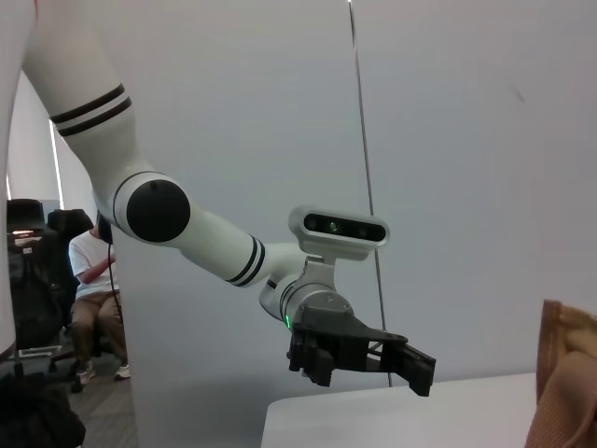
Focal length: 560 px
> Give me the depth of the spot at pixel 212,62. [mm] Number only.
829
> The spot at pixel 58,425 is less than 800 mm from camera, true?
no
> Kindly provide the distance between the spot at pixel 58,425 and the spot at pixel 444,184. [mm] Number only.
945
> Give the range difference of the spot at pixel 83,391 relative to the spot at pixel 444,184. [mm] Number only.
1765
> Estimate the distance between the camera and the spot at pixel 529,143. [mm] Number only.
858
> Please report the distance between the lens and the spot at pixel 314,32. [mm] Number only.
832
